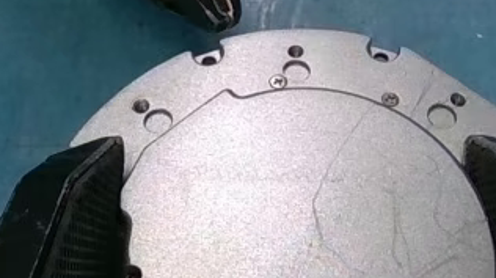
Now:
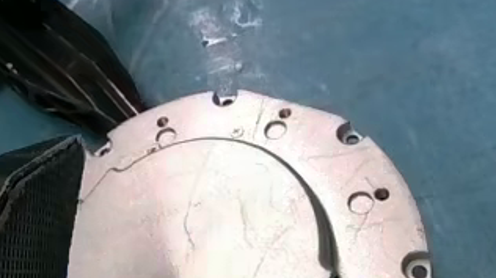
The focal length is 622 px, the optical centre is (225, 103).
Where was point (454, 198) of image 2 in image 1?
out of view
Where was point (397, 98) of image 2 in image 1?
out of view
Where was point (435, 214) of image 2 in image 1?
out of view
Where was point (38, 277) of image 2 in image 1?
on the gripper
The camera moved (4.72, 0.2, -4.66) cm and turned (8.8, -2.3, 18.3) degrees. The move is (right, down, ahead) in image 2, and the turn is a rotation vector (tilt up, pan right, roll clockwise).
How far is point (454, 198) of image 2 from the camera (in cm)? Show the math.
Match in image 1: out of view, so can't triangulate
Estimated depth ≈ 16.1 cm
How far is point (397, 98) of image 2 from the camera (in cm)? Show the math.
Match in image 1: out of view, so can't triangulate
Estimated depth ≈ 18.3 cm
